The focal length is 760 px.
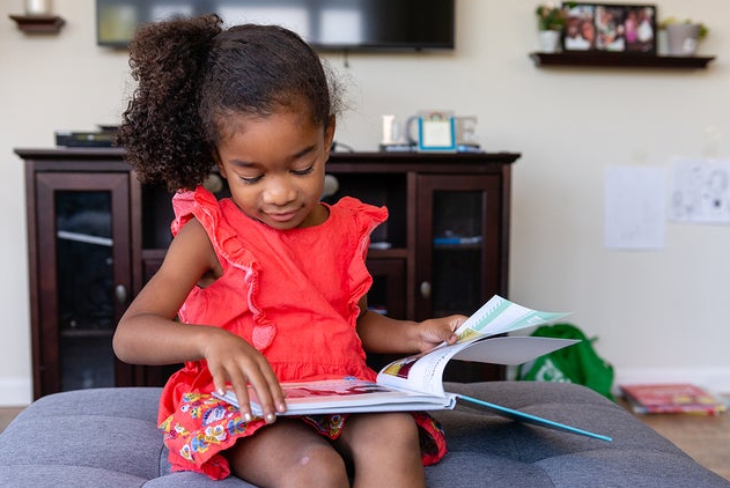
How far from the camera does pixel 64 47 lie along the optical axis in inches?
97.5

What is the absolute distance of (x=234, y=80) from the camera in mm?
1021

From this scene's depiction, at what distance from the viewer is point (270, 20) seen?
248 centimetres

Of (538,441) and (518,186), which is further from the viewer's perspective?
(518,186)

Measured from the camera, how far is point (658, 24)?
104 inches

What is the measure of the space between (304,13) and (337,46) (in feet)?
0.50

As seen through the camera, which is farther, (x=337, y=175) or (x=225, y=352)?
(x=337, y=175)

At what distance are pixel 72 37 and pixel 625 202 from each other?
6.46ft

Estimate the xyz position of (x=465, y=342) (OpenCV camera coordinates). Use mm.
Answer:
(127, 125, 954)

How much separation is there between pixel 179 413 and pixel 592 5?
2.16m

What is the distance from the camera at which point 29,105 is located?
2.48 meters

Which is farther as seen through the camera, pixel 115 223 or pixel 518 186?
pixel 518 186

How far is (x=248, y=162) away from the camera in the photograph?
100 cm

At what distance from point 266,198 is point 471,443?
47cm

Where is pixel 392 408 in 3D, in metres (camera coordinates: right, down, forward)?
(0.03, 0.19, 0.86)

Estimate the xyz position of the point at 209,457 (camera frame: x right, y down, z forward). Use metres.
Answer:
(-0.19, 0.26, 0.92)

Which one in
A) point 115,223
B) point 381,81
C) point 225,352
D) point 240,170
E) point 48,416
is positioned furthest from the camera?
point 381,81

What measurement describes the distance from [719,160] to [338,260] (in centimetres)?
203

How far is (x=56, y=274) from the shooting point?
84.5 inches

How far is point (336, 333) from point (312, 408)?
11.3 inches

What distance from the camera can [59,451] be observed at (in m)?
1.04

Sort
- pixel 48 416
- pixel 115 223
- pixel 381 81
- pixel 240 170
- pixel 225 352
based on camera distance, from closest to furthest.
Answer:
pixel 225 352
pixel 240 170
pixel 48 416
pixel 115 223
pixel 381 81

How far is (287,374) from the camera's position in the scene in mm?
1059
